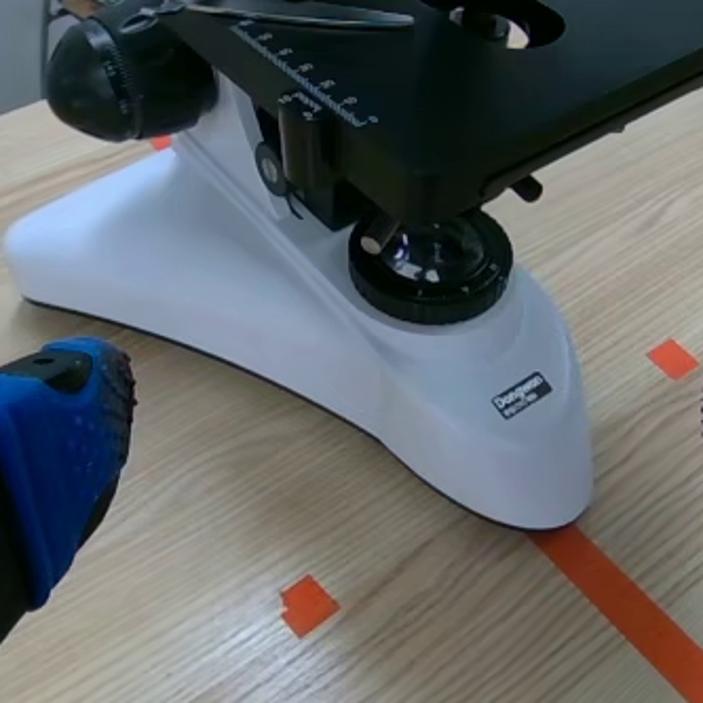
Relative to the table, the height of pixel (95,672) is 0.0 inches.
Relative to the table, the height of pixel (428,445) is 1.7 inches.
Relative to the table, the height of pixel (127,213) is 2.2 inches.
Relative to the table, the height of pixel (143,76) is 5.3 inches.
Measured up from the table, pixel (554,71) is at 7.4 inches.
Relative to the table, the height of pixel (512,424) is 2.1 inches.
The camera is 12.1 inches above the table.
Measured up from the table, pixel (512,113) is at 7.3 inches.
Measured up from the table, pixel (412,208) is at 6.9 inches.
